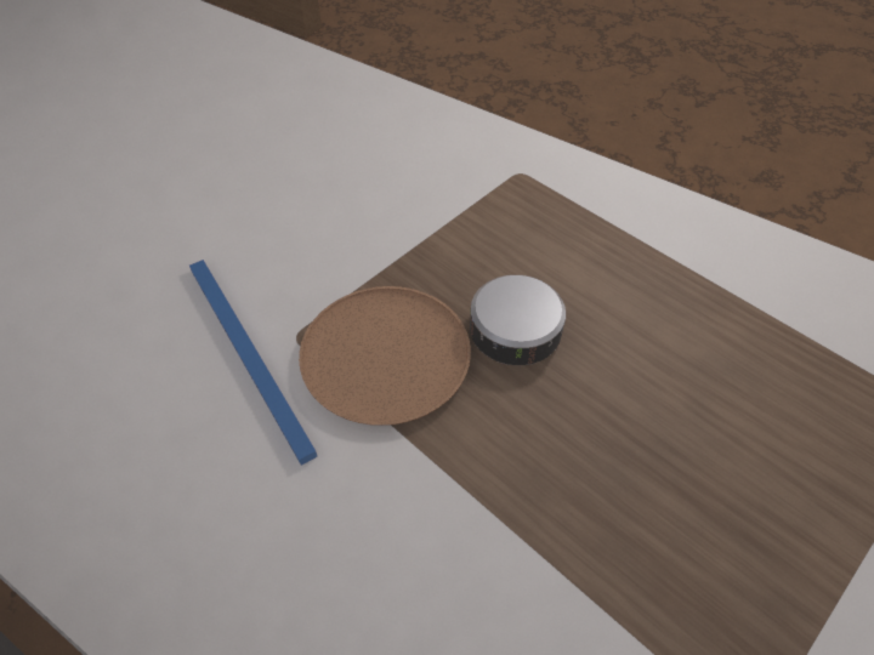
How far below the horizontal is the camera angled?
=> 52 degrees
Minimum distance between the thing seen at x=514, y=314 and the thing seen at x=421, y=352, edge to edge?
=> 4 millimeters
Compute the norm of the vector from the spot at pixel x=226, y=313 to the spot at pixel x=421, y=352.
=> 188 millimeters
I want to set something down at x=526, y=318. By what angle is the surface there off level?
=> 0 degrees
